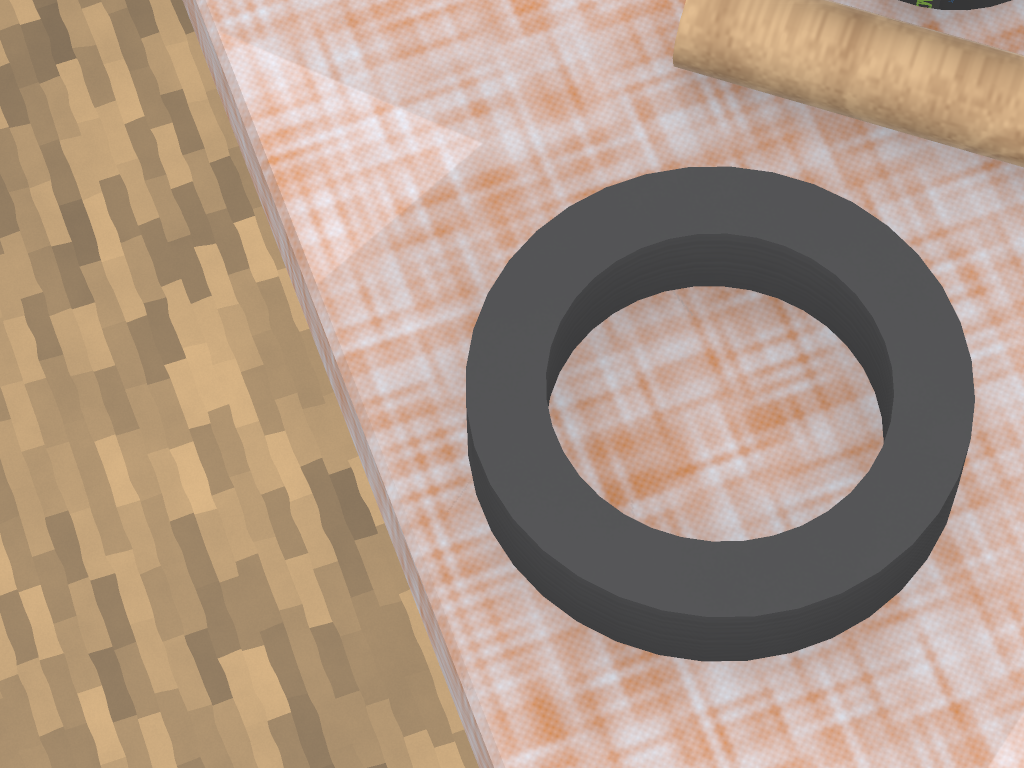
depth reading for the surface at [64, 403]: 151.5 centimetres.
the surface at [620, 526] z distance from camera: 69.8 centimetres.
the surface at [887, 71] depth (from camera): 75.2 centimetres.
